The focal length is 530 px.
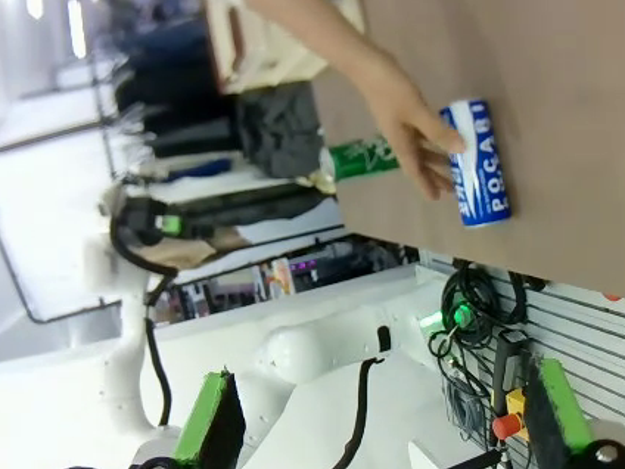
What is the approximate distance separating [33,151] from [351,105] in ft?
5.461

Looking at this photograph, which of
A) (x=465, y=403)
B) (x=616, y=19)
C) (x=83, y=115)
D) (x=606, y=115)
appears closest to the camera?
(x=616, y=19)

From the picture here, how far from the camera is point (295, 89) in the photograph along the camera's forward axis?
181.3 centimetres

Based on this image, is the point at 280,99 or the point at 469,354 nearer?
the point at 469,354

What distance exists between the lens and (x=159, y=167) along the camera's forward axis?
187.3cm

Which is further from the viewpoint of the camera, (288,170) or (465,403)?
(288,170)

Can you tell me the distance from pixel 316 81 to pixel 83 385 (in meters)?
1.219

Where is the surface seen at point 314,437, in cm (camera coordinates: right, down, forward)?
(-0.2, 71.6, 181.0)

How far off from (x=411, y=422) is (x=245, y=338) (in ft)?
2.270

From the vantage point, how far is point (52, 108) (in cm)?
224.1

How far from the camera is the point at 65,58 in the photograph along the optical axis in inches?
93.90

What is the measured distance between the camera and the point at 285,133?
1.825 meters

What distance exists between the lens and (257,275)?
8.571 ft

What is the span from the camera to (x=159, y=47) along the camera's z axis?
1.803m

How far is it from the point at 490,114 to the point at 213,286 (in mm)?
2131

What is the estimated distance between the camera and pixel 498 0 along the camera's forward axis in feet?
1.525

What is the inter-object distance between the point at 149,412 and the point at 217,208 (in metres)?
0.731

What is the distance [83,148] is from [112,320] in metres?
0.773

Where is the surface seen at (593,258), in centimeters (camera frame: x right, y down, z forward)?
(25.1, 2.4, 43.7)

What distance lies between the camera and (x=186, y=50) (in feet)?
5.950

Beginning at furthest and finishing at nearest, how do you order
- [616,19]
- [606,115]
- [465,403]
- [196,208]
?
1. [196,208]
2. [465,403]
3. [606,115]
4. [616,19]

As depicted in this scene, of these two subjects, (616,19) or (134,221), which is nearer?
(616,19)

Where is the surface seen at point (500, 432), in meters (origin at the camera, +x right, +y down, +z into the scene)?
(0.290, 0.317, 0.772)
